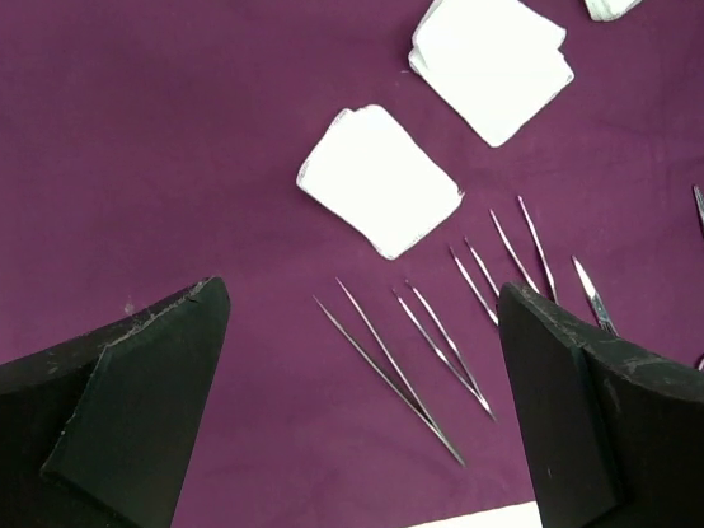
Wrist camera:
Compute the lateral displacement of the tweezers near (394,365) from the center of the fingertips.
Answer: right by 1.4 cm
How far away along the pointing direction is the tweezers near (394,365) from the gripper fingertips?
1) 3.7 cm
2) 2.5 cm
Answer: 1
